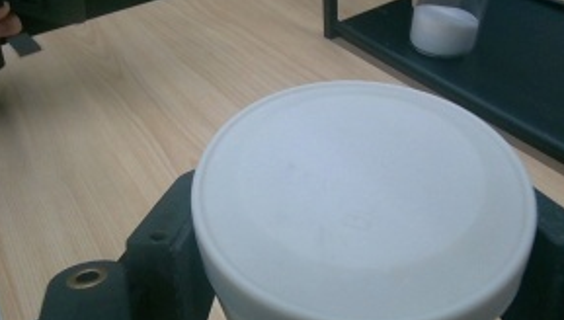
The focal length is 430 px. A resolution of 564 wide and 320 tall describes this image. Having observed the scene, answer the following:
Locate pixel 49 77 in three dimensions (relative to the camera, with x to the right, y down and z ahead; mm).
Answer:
(-230, -82, 436)

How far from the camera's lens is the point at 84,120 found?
37.2 centimetres

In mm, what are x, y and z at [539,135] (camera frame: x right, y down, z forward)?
(181, -17, 286)

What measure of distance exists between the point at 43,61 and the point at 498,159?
49.1 centimetres

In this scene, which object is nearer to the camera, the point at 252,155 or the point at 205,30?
the point at 252,155

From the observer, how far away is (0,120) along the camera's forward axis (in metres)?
0.384

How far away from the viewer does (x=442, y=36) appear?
356mm

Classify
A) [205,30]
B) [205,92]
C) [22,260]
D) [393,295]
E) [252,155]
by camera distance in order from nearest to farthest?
[393,295] < [252,155] < [22,260] < [205,92] < [205,30]

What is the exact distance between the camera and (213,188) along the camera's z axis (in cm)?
7.8

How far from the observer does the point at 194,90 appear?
39.0cm

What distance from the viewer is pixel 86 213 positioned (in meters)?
0.286

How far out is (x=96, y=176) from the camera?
313 mm

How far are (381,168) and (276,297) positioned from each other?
0.032 meters

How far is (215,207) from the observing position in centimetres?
7.4

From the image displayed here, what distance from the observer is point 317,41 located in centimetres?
44.0

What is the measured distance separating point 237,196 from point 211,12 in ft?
1.611

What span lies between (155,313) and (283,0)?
51.3 centimetres

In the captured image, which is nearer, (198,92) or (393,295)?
(393,295)

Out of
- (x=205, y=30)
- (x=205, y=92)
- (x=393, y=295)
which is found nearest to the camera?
(x=393, y=295)

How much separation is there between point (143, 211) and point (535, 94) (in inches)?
11.93

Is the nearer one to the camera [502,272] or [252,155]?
[502,272]

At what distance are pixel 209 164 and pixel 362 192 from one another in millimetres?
29

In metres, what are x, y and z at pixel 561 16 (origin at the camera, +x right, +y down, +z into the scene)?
(0.286, -0.147, 0.418)
